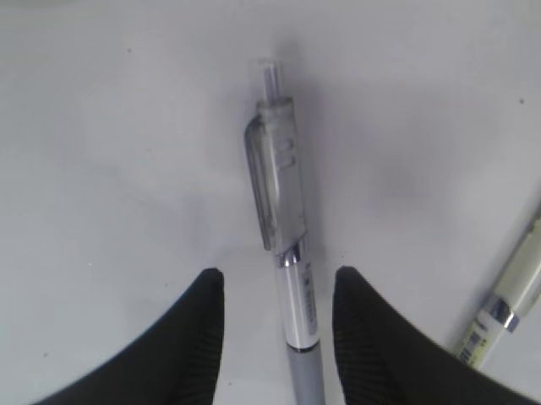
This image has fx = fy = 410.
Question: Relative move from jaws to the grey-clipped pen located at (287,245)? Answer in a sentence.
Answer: Go 0.3 cm right, 1.0 cm up and 1.4 cm forward.

